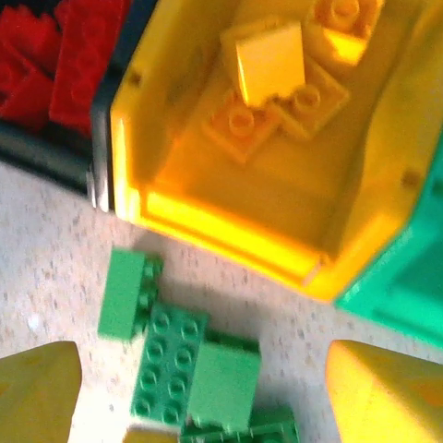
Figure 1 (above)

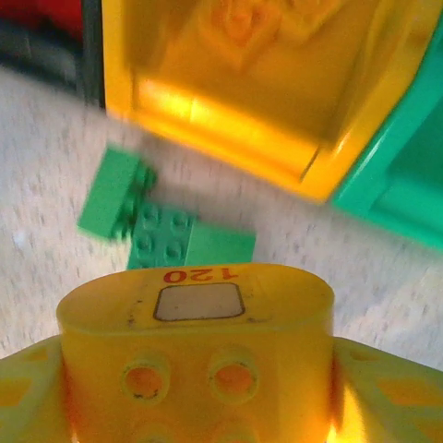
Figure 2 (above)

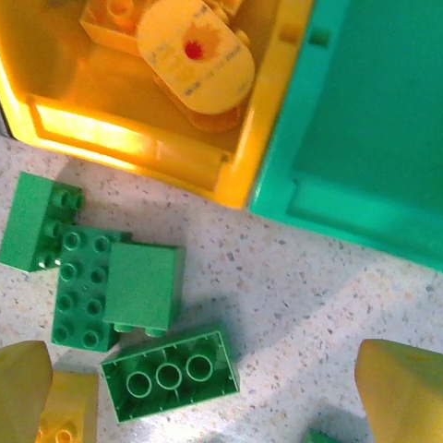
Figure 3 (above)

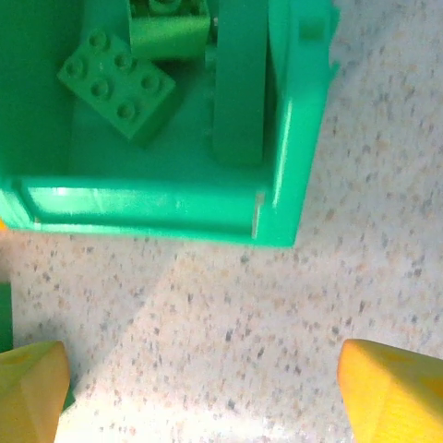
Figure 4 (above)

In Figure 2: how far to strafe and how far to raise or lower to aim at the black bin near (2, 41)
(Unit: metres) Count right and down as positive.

(-0.103, -0.075)

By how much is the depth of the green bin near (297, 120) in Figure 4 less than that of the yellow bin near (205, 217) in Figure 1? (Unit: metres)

0.079

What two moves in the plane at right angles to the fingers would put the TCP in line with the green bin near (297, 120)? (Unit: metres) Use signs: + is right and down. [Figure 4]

(+0.025, -0.055)

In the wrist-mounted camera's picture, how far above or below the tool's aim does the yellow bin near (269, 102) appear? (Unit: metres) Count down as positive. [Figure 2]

-0.045

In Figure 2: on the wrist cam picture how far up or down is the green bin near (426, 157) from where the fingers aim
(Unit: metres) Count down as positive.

-0.020

